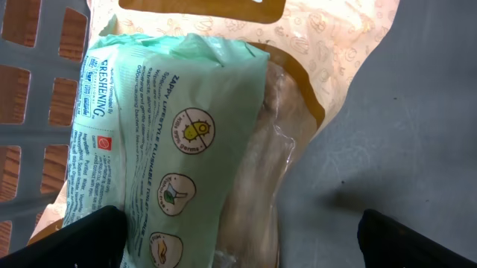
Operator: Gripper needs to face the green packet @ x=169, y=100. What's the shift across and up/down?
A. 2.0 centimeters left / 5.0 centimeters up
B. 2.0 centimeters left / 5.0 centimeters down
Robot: A. 2.0 centimeters left / 5.0 centimeters up
